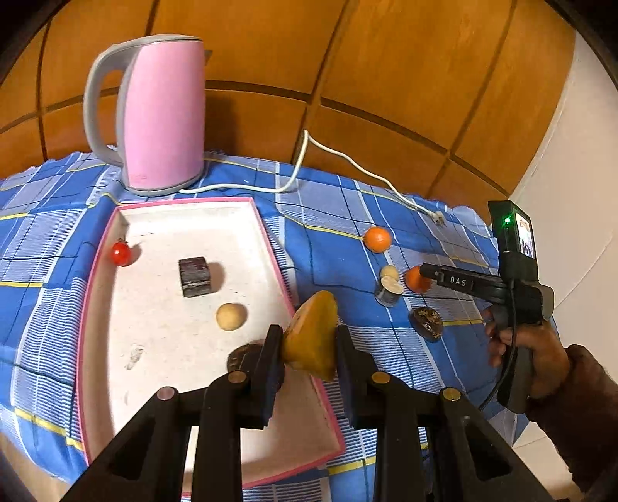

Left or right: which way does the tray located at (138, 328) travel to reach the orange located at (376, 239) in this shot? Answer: right
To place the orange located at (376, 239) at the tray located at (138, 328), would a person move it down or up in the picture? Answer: down
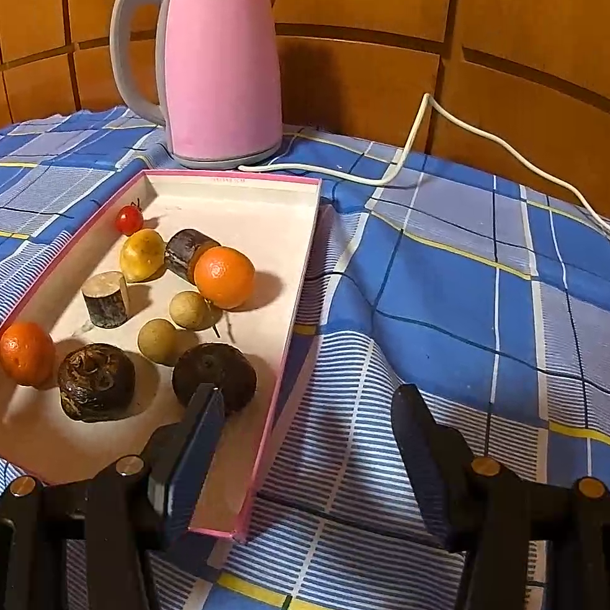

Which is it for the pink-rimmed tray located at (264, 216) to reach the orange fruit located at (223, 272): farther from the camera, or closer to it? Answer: closer
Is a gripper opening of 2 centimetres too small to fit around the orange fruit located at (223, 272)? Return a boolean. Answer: True
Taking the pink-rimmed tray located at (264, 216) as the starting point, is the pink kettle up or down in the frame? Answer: up
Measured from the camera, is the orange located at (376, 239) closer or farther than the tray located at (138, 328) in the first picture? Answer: farther
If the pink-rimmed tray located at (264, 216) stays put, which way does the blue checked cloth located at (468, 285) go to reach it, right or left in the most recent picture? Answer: left
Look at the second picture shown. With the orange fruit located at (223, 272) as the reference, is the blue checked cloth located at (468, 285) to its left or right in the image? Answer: right
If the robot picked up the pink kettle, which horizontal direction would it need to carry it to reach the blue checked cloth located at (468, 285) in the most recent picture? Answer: right
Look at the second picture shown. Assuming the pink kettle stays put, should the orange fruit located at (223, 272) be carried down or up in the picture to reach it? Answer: up
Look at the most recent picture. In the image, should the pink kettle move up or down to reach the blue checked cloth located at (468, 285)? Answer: down
